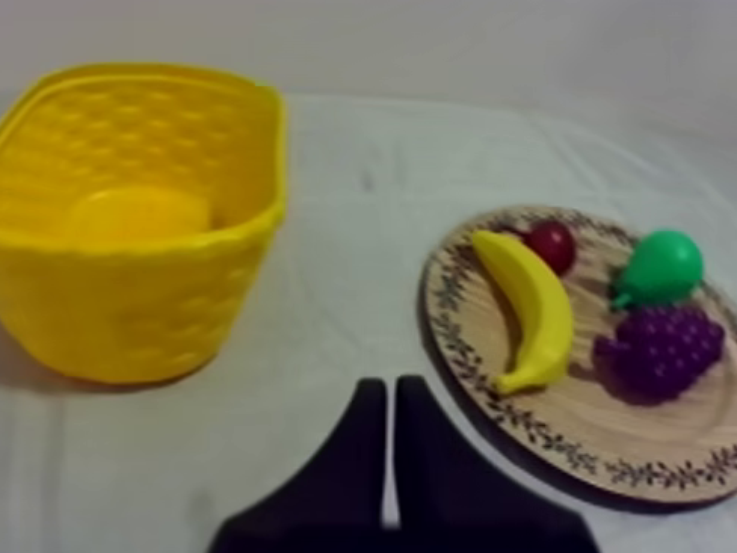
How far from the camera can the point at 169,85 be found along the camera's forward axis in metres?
0.42

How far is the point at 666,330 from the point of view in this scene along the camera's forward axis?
1.216ft

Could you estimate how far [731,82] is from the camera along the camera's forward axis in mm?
802

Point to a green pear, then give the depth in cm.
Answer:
(659, 266), 44.5 cm

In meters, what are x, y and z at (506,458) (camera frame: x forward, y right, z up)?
(0.337, 0.084, -0.111)

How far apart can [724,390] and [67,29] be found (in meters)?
0.75

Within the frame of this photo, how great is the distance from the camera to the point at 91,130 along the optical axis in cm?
41.6

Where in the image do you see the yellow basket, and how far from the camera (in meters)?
(118, 216), 0.431 meters

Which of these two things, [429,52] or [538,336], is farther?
[429,52]

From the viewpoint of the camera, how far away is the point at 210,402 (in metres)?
0.33

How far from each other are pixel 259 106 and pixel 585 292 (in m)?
0.31

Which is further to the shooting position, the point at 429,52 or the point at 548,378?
the point at 429,52

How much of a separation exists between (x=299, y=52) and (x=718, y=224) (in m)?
0.56

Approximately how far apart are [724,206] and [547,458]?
0.56 m

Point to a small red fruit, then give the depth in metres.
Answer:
(551,244), 0.450 metres

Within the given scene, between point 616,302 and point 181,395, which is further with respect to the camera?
point 616,302

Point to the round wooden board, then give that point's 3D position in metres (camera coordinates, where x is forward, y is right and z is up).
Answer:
(692, 444), at (0.354, 0.228, -0.119)

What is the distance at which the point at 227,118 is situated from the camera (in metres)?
0.44

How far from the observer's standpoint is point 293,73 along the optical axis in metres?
0.66

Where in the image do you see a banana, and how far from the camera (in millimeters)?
[529,304], 408 millimeters

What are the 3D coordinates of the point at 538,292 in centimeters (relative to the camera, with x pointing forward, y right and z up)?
(40.6, 12.1, -1.1)

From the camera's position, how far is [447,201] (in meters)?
0.55
